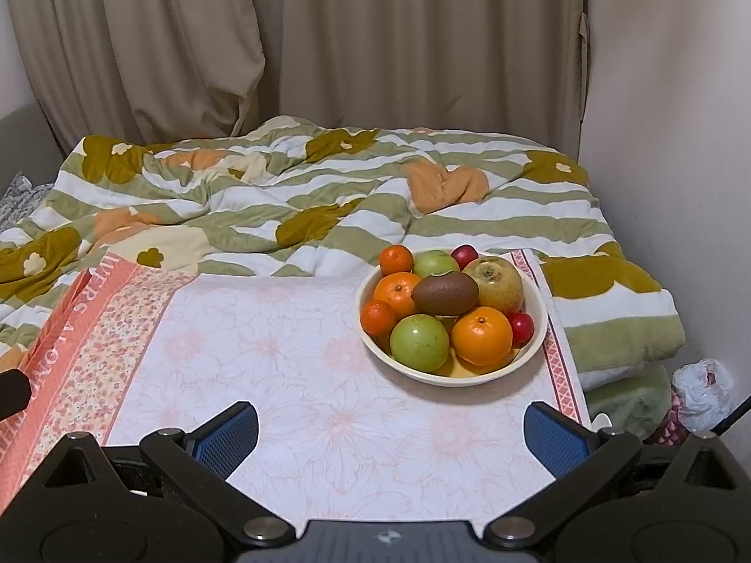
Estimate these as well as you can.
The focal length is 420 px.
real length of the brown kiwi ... 0.062 m
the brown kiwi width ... 0.039 m
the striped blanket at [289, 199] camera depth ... 1.035 m
